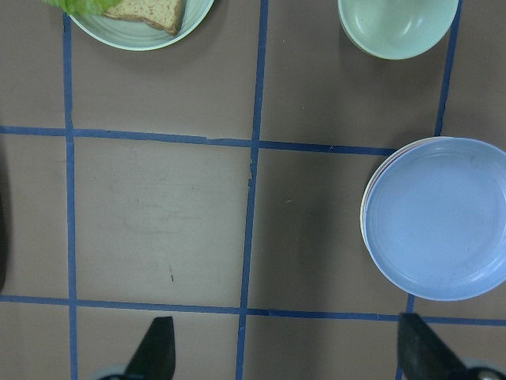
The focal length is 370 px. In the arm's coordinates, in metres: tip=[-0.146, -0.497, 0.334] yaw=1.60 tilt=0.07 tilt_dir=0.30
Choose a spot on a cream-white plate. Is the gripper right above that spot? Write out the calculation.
Cream-white plate: pixel (122, 35)
Spot straight below the gripper: (259, 188)
Error right in the picture ≈ -0.169 m
Error up in the picture ≈ 0.197 m
Picture right, in the arm's axes = (cos(yaw), sin(yaw)) = (cos(1.60), sin(1.60)) = (-0.029, 1.000)
Picture up, in the arm's axes = (-sin(yaw), cos(yaw)) = (-1.000, -0.029)
Move = error right * picture right + error up * picture up = -0.169 * (-0.029, 1.000) + 0.197 * (-1.000, -0.029) = (-0.192, -0.175) m
New position = tip + move = (-0.146, -0.497) + (-0.192, -0.175) = (-0.338, -0.672) m
Distance to move = sqrt((-0.192)^2 + (-0.175)^2) = 0.260 m
Lined up (within 0.02 m)? 0.260 >= 0.02, so no
